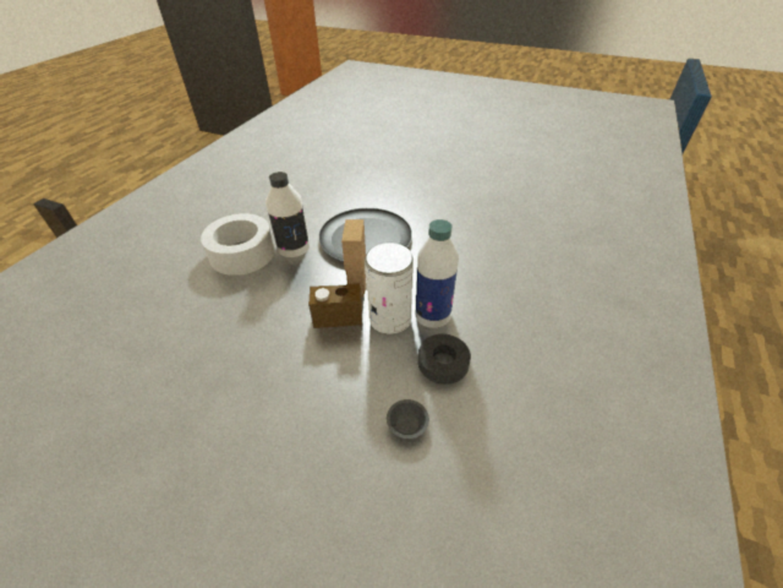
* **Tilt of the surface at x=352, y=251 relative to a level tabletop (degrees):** 90 degrees
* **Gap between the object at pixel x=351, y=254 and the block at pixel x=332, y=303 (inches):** 0.8 in
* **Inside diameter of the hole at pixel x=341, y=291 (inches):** 0.8 in
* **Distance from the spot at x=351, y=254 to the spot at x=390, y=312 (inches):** 4.2 in
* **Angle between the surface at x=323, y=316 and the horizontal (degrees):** 90 degrees
